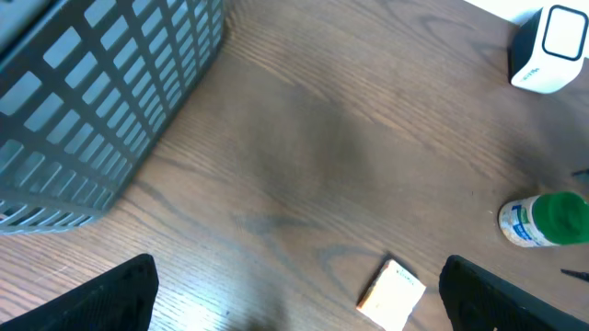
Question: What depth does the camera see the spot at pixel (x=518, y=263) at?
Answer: roughly 16.8 inches

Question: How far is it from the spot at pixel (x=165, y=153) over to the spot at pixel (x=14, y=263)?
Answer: roughly 8.0 inches

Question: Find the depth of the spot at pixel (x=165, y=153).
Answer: roughly 15.7 inches

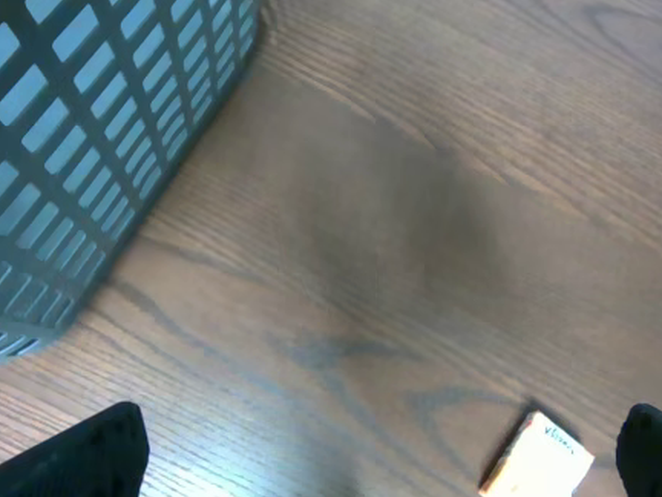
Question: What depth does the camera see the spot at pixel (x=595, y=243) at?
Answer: roughly 17.1 inches

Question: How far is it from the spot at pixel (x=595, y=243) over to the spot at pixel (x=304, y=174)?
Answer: roughly 10.7 inches

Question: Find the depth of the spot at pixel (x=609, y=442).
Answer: roughly 14.9 inches

